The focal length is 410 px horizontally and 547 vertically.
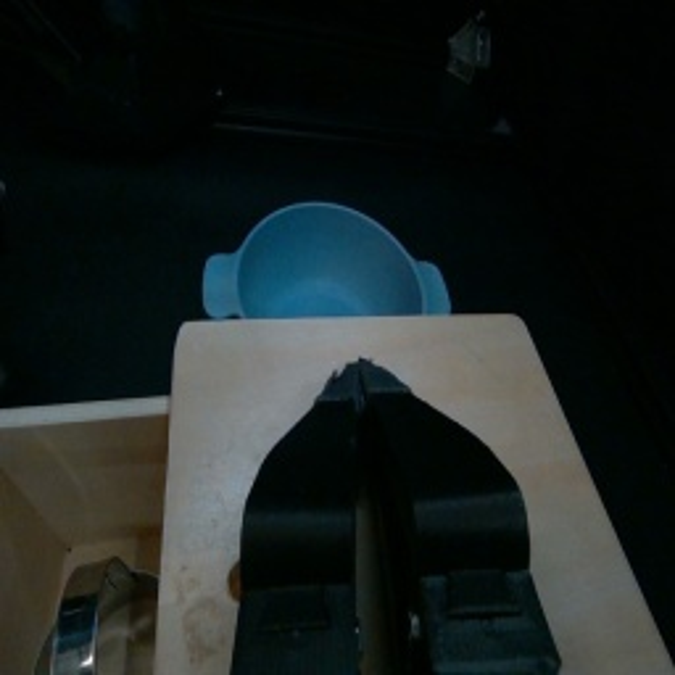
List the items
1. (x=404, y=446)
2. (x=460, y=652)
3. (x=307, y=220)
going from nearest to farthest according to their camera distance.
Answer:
(x=460, y=652) → (x=404, y=446) → (x=307, y=220)

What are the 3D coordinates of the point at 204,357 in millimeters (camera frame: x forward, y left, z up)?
(110, 35, -4)

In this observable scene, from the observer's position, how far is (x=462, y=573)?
0.071 meters

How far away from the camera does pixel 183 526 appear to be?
9.1 cm

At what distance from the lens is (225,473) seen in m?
0.097

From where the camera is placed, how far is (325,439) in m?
0.094

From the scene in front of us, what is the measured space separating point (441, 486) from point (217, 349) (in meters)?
0.065

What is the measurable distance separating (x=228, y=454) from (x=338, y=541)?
0.039 meters

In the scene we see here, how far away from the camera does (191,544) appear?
0.292 feet

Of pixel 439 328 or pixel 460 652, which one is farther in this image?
pixel 439 328

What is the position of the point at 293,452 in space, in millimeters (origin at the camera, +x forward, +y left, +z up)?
(89, 9, -18)

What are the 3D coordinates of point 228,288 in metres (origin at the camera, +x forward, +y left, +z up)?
(0.173, 0.046, 0.015)

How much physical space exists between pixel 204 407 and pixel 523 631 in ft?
0.253

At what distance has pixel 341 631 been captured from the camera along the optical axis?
67 mm

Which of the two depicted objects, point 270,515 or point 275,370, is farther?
point 275,370

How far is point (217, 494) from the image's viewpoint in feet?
0.310

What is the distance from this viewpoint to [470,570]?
0.071 metres

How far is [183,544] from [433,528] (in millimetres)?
54

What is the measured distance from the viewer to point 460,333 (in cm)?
12.3

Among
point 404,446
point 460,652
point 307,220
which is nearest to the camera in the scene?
point 460,652

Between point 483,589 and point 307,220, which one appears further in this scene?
point 307,220
